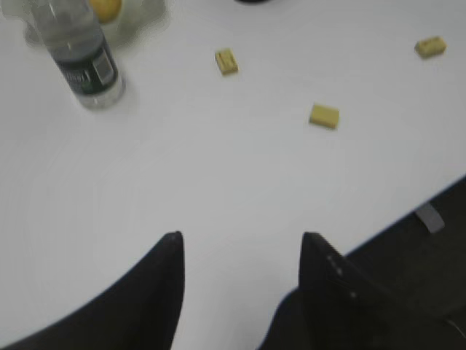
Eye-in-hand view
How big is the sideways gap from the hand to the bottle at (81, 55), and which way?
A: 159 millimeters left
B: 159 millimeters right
A

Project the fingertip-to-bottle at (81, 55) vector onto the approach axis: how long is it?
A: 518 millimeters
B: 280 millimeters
B

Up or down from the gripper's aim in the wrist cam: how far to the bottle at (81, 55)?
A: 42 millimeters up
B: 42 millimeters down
A

